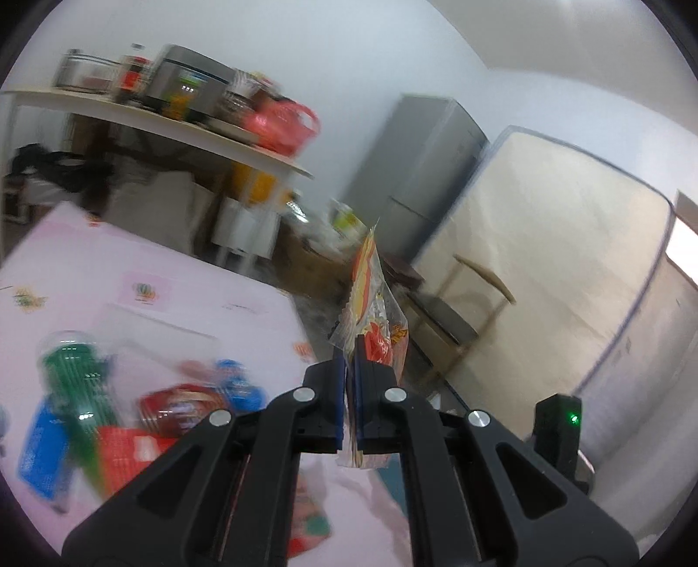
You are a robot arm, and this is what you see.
What's the distance to the cluttered white table at pixel (175, 131) from the camera position?
1) 0.29 metres 2) 0.51 metres 3) 0.17 metres 4) 0.10 metres
2
How much distance separates the camera from the wall at pixel (567, 244)?
1) 0.56 metres 2) 1.18 metres
2
i need the depth for the grey fridge at pixel (419, 175)
1) 0.91 metres 2) 6.13 metres 3) 1.72 metres 4) 3.25 metres
3
